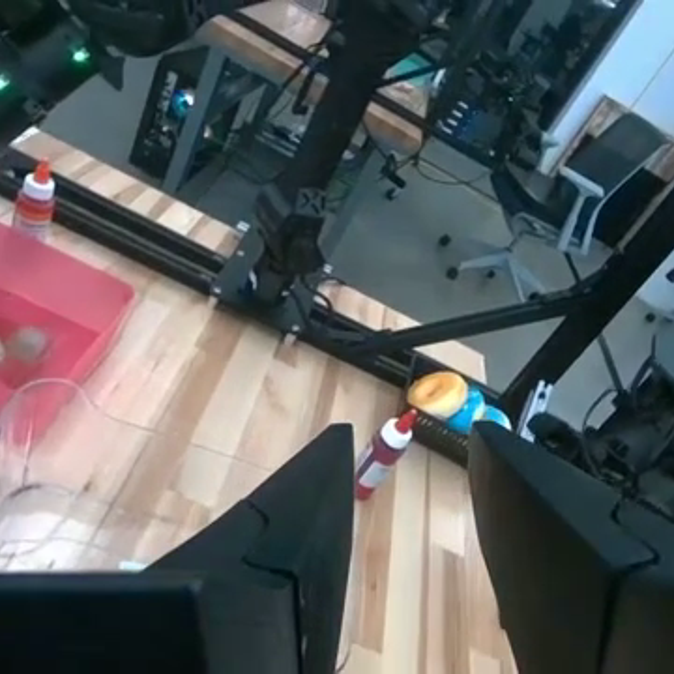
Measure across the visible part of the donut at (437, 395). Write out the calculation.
Actual span ≈ 5.6 cm
Edge pixels: (419, 382), (461, 403)
Apparent span = √((461 − 419)² + (403 − 382)²) = 47 px
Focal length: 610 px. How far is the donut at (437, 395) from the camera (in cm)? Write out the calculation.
Depth = focal length × actual span ÷ apparent span = 610 × 5.6 ÷ 47 = 72.7 cm
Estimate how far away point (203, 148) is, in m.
2.51
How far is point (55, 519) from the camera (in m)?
0.47
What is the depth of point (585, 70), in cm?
361.2
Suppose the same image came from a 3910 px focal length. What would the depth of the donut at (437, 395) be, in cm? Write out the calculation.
Depth = focal length × actual span ÷ apparent span = 3910 × 5.6 ÷ 47 = 465.9 cm
